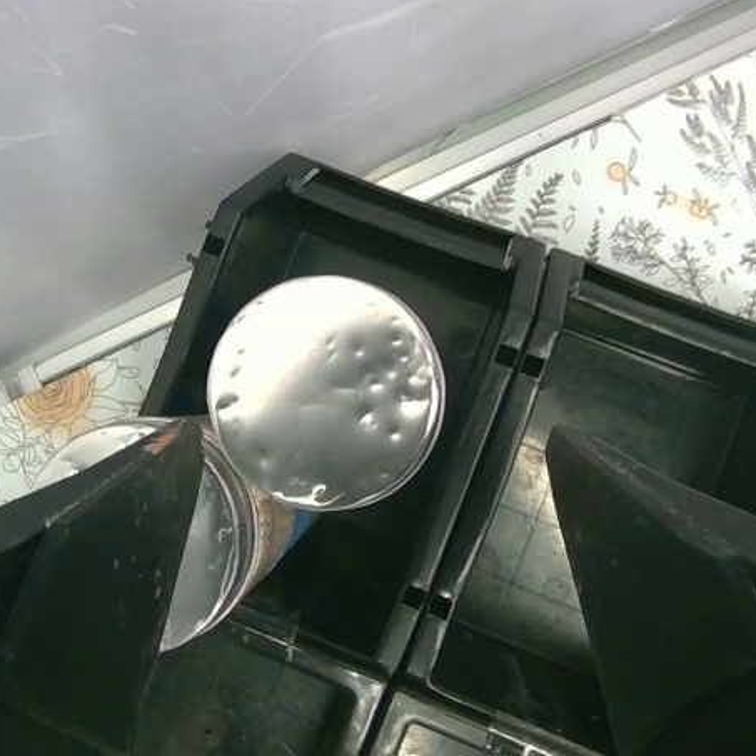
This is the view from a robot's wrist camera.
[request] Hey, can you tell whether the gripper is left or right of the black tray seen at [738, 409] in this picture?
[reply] left
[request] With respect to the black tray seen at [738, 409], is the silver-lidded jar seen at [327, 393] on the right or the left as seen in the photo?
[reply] left
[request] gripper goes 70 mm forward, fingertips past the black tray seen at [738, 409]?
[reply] no
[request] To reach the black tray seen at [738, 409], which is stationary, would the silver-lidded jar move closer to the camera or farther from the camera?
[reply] farther
